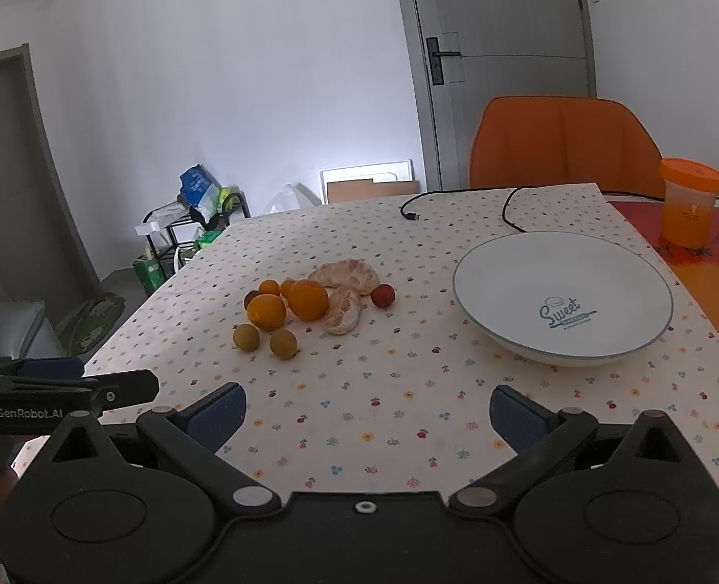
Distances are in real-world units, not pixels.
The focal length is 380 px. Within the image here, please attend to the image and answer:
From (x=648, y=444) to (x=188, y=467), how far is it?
0.329 feet

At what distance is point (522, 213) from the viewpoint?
528 millimetres

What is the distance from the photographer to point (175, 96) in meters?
1.797

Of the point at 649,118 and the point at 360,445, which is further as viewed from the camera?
the point at 649,118

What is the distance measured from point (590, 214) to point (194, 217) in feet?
6.568

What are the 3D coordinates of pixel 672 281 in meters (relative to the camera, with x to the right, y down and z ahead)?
(0.345, -0.013, 0.318)

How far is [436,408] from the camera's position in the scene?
0.873 feet

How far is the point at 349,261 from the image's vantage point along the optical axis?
1.472ft

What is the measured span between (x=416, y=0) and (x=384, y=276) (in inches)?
64.02

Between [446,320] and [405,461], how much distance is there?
154mm

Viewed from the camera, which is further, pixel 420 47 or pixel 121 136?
pixel 121 136

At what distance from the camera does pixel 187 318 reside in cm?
44.6

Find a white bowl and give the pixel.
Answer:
[611,352]

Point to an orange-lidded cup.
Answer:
(690,201)

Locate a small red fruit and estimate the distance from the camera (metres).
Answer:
(383, 295), 0.383 metres

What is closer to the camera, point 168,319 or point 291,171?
point 168,319

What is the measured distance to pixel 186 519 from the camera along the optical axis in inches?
1.81

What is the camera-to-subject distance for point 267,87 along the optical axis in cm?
172.1

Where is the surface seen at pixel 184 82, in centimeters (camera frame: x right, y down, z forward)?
(-98.4, -117.5, 174.8)

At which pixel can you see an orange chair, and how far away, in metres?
[565,142], 0.745 metres

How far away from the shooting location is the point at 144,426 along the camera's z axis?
7.5 centimetres
